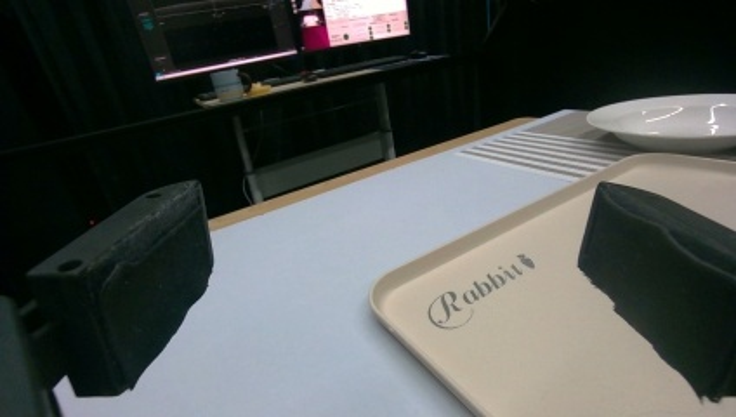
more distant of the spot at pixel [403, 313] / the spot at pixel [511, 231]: spot at pixel [511, 231]
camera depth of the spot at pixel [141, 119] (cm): 175.2
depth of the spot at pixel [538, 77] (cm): 113.1
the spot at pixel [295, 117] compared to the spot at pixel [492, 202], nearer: spot at pixel [492, 202]
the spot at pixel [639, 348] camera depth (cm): 20.4
